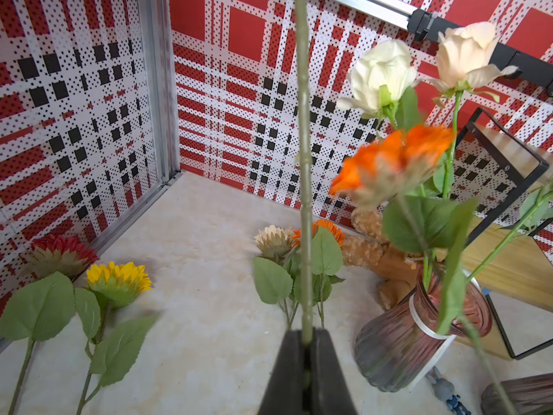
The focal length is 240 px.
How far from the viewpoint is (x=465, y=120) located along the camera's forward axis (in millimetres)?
455

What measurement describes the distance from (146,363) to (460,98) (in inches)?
20.52

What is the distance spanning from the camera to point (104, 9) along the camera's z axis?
40.6cm

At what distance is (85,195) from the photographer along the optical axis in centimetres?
49.3

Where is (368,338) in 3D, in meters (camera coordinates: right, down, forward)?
(0.156, 0.206, 0.396)

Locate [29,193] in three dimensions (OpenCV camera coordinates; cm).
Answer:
(-35.2, -1.9, 39.6)

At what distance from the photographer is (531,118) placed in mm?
420

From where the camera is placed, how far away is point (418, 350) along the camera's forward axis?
0.322m

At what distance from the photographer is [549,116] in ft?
1.338

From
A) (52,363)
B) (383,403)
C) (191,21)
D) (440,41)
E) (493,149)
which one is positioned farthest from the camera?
(191,21)

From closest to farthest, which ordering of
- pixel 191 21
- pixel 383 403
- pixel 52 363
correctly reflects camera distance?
pixel 52 363 → pixel 383 403 → pixel 191 21

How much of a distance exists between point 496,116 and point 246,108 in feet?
1.717

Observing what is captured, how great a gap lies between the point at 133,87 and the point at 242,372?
529 millimetres

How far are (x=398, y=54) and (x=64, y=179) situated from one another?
0.518 meters

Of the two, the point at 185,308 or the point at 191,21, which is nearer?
the point at 185,308

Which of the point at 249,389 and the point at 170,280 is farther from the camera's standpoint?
the point at 170,280

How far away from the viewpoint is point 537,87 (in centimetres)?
38.8

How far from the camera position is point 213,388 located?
0.366 metres

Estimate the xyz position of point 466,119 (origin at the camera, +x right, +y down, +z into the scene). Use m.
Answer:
(0.390, -0.168, 0.454)

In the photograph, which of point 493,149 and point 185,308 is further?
point 185,308

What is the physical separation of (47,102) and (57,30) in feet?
0.289

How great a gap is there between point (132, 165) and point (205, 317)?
0.365m

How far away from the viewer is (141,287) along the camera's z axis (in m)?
0.427
